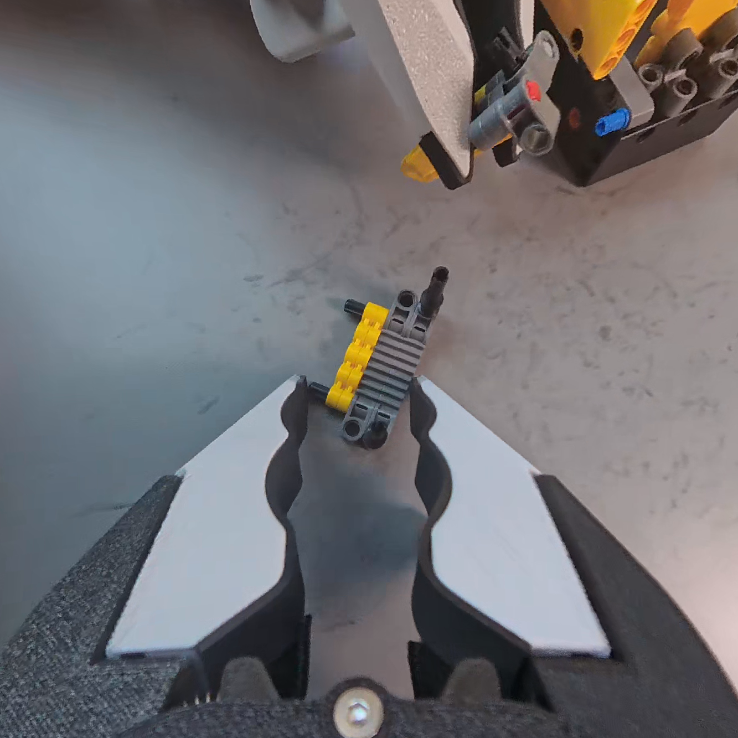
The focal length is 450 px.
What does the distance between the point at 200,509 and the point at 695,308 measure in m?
0.18

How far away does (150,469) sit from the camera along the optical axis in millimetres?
147

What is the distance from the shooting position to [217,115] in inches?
7.19

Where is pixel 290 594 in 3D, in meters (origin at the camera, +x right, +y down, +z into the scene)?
(-0.013, 0.036, 0.067)

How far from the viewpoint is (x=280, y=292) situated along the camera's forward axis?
6.51 inches

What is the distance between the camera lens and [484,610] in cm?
6.3

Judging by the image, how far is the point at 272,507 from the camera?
88mm

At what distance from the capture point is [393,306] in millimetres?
159

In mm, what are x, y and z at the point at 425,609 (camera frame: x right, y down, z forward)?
(10, 42, 72)

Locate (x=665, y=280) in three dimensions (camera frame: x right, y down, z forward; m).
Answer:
(0.109, -0.031, 0.171)

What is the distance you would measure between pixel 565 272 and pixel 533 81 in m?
0.08

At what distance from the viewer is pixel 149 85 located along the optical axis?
185 mm

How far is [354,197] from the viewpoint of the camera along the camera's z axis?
0.18 meters

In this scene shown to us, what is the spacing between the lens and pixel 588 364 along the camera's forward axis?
16.2 centimetres

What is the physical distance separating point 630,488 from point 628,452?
0.041ft

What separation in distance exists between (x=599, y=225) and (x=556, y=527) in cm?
13.7

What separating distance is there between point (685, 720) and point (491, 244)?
0.15m
